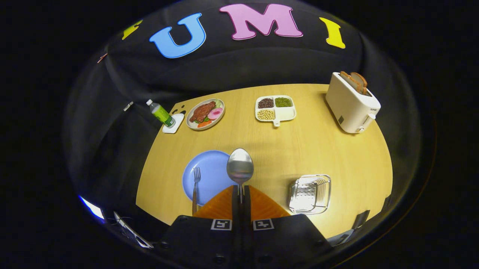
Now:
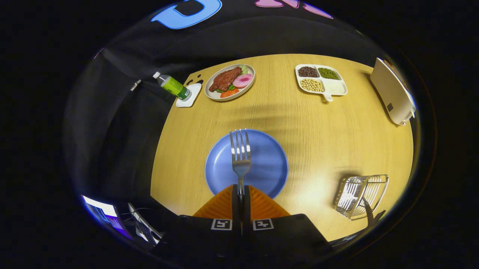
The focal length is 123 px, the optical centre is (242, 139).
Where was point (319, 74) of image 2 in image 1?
[274, 104]
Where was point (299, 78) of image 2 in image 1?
[257, 110]
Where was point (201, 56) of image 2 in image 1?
[185, 88]
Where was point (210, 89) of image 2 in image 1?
[190, 119]
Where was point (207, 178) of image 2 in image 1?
[185, 190]
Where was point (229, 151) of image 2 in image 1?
[200, 167]
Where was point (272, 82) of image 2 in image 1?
[236, 114]
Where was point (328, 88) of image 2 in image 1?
[278, 116]
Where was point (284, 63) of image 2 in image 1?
[249, 97]
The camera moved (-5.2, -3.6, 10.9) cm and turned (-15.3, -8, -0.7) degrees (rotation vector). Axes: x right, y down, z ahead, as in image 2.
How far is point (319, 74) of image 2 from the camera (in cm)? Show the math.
Same point in image 1: (274, 104)
Lens distortion: too large to triangulate
Depth by eye ≈ 28.5 cm
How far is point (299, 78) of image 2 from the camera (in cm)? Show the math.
Same point in image 1: (257, 110)
Lens distortion: too large to triangulate
Depth by eye ≈ 31.0 cm
